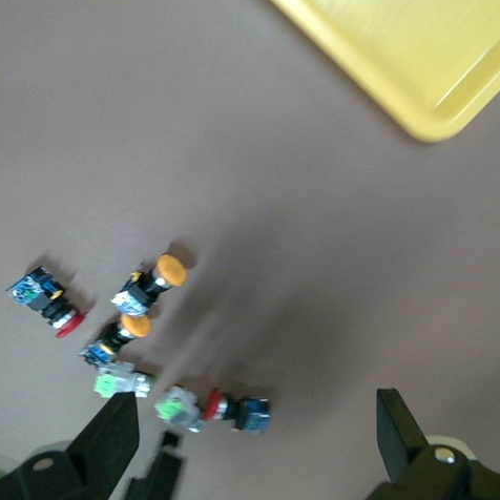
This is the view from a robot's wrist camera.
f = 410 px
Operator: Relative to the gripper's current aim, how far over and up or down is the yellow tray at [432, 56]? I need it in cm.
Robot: 15.1 to the right, then 21.3 up
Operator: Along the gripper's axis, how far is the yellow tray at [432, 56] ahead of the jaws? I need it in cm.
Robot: 23.5
